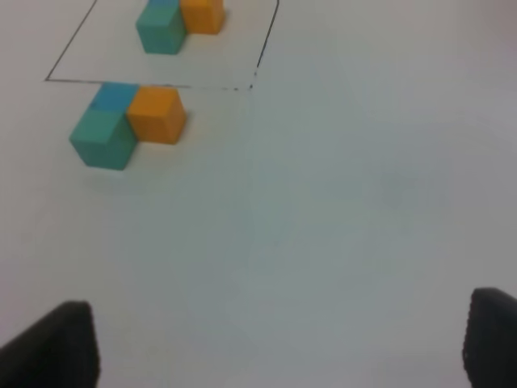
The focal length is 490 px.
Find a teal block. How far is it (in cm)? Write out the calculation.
Pixel: (102, 137)
Edge pixels: (70, 136), (136, 142)
Size in pixels = √((136 − 70)² + (142 − 136)²) = 66 px
Physical size ≈ 6.0 cm
Distance from the camera = focal length × physical size ÷ size in pixels = 490 × 6.0 ÷ 66 = 44.5 cm
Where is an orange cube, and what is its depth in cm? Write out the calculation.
Pixel: (157, 116)
Edge pixels: (127, 111), (185, 117)
Size in pixels = √((185 − 127)² + (117 − 111)²) = 58 px
Physical size ≈ 5.8 cm
Distance from the camera = focal length × physical size ÷ size in pixels = 490 × 5.8 ÷ 58 = 49.0 cm
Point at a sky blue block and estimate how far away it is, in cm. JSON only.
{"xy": [114, 97], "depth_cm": 46.9}
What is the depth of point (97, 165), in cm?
46.6
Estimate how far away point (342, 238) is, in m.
0.401
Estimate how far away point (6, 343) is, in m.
0.367
